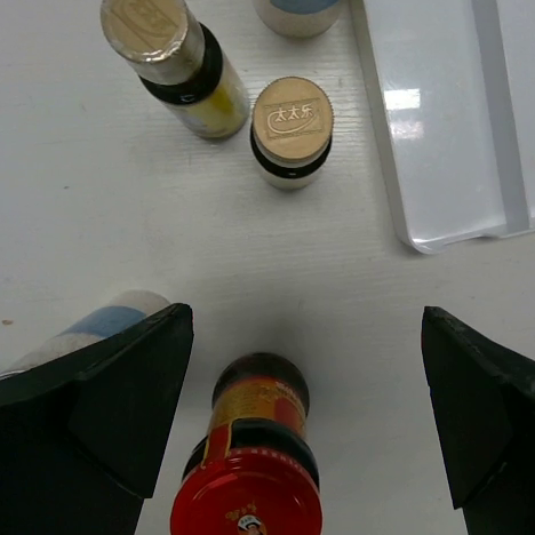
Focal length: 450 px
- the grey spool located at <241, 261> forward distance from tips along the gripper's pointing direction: not in this picture
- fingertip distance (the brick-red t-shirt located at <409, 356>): not in this picture
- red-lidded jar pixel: <249, 478>
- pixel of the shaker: <298, 4>
